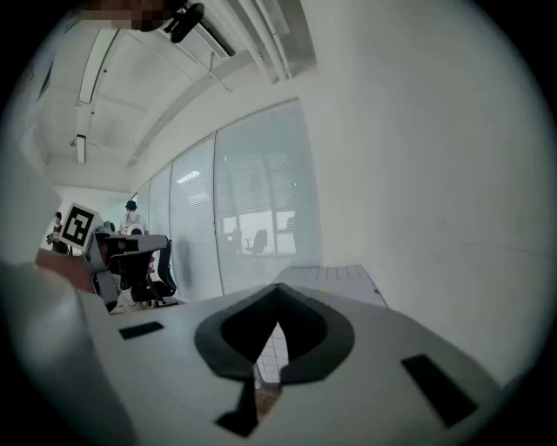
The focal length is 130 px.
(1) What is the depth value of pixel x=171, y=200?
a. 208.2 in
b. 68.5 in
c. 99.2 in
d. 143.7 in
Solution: b.
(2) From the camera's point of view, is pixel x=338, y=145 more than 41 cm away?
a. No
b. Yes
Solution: b.
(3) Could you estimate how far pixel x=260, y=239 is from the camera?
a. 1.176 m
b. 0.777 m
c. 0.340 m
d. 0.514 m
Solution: a.
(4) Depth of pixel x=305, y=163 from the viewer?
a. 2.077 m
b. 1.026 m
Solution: b.
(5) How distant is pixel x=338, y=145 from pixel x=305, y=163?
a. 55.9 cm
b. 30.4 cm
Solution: b.
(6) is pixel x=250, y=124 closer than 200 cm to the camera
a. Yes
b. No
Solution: a.
